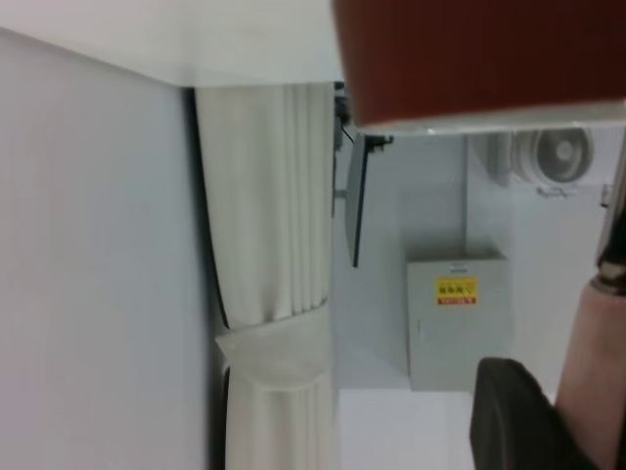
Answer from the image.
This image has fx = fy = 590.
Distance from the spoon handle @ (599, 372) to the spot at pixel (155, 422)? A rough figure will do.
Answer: 0.58 meters
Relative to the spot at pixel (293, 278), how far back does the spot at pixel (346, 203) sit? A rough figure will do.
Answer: 0.92 meters
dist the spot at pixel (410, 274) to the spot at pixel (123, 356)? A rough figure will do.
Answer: 2.32 meters
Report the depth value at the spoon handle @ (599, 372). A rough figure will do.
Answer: 0.11 meters
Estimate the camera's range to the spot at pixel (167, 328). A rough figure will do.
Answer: 0.65 meters
